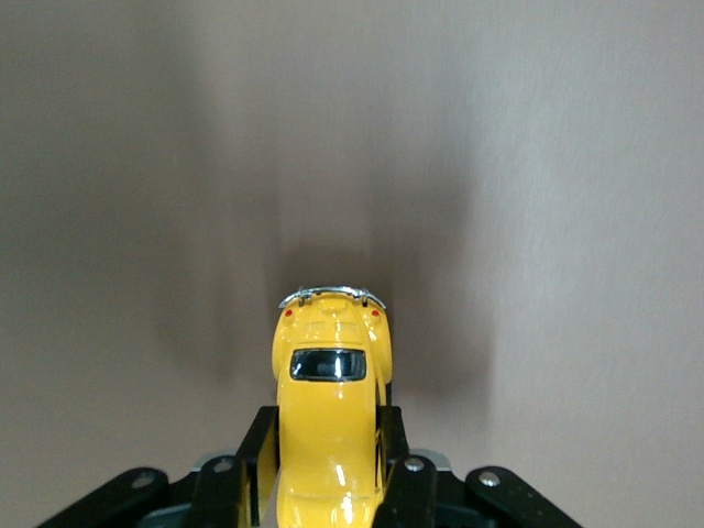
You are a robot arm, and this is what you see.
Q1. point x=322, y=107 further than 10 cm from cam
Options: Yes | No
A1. Yes

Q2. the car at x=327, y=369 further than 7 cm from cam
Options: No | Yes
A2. Yes

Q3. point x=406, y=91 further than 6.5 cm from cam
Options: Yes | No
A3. Yes

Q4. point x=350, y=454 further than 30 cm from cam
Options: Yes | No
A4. No

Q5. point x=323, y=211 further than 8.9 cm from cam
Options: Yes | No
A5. Yes

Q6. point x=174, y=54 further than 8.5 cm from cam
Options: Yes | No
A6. Yes

